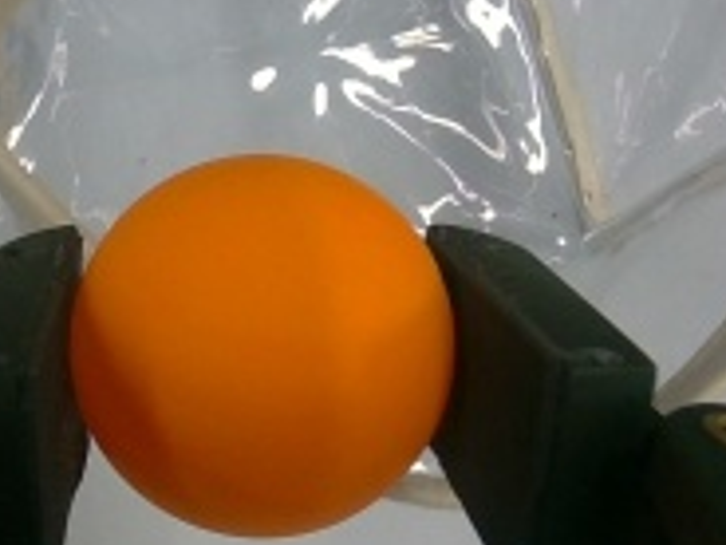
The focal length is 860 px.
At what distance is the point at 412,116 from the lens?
1.158 ft

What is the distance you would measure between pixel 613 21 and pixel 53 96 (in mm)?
225

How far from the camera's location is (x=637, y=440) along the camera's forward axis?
3.24 inches

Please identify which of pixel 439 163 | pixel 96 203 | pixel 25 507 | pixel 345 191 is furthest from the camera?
pixel 439 163

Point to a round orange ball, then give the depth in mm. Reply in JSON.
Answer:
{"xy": [262, 369], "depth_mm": 86}

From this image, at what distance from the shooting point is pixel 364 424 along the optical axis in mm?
89

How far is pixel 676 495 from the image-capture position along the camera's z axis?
0.07m

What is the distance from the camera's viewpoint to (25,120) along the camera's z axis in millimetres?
331

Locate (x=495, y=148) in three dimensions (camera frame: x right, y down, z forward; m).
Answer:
(0.049, -0.048, 0.356)

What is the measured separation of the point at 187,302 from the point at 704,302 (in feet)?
1.02

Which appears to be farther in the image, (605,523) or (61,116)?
(61,116)

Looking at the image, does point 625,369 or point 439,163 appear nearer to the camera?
point 625,369

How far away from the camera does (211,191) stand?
97mm

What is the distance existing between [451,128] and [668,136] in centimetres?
8.4

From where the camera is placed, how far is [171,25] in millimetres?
344

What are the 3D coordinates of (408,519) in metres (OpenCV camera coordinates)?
(0.016, 0.094, 0.331)

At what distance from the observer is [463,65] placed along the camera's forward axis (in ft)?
1.18

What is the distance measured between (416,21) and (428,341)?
285 millimetres
